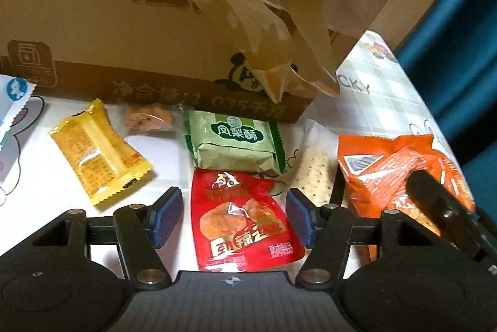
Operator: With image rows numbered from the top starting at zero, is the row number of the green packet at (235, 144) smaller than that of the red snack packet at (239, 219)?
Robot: yes
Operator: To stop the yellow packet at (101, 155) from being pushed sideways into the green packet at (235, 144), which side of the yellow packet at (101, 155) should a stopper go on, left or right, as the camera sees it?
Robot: right
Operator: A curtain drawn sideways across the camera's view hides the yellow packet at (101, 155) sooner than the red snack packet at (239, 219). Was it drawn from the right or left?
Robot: left
